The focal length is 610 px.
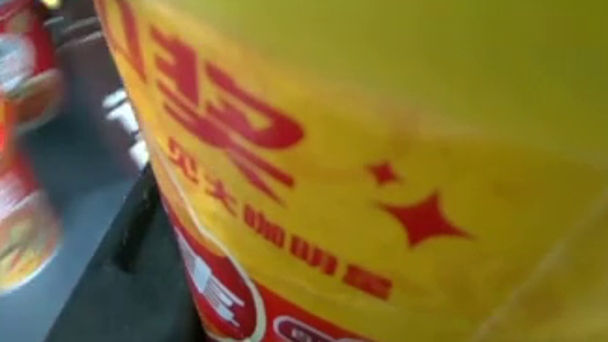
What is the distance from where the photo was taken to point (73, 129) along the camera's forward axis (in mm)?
458

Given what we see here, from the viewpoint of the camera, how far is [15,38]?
40.3 cm

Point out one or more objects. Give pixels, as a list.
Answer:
- yellow-and-red tub [455, 133]

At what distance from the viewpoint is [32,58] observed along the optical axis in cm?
42.0

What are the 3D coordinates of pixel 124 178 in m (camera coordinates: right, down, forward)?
(-0.123, 0.004, 0.426)

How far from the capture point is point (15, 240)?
0.350 metres

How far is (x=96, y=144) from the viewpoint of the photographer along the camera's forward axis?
17.60 inches

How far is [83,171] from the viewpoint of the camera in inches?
17.01

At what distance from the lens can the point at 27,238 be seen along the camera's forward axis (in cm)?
35.9

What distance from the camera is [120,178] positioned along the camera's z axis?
0.426 meters
